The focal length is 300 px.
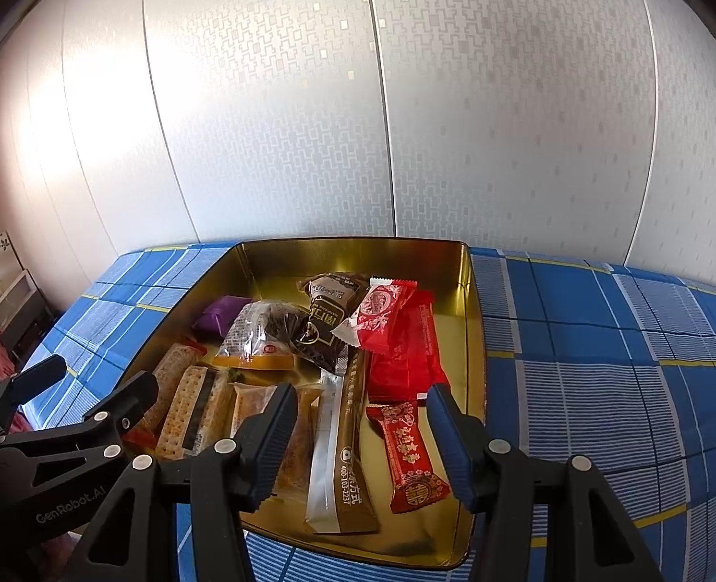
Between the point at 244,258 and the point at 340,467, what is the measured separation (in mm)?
285

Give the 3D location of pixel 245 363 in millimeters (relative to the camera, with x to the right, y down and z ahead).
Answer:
(-94, 59, 227)

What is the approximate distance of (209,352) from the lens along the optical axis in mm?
272

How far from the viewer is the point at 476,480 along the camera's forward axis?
6.2cm

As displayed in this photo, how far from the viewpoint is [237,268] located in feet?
1.16

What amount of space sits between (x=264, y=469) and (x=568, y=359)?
25.7 centimetres

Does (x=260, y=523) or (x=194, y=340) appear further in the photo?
(x=194, y=340)

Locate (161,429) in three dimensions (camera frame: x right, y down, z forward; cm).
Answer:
(-16.3, 11.1, 18.3)

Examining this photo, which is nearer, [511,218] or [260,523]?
[260,523]

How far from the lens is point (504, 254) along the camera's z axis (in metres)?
0.35

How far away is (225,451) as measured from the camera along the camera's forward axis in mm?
68

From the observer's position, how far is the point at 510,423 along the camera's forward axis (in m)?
0.18

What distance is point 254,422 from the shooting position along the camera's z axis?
0.280 feet

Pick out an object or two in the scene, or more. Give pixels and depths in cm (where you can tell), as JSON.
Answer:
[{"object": "long brown stick sachet", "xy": [349, 435], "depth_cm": 17.5}, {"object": "gold tin box", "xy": [469, 300]}, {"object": "small red candy bar", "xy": [411, 454], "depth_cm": 15.8}]

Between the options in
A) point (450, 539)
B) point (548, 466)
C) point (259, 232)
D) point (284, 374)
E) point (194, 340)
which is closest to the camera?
point (548, 466)

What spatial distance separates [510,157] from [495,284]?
0.17 meters

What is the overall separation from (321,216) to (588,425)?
1.410ft

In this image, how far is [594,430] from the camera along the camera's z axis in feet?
0.50
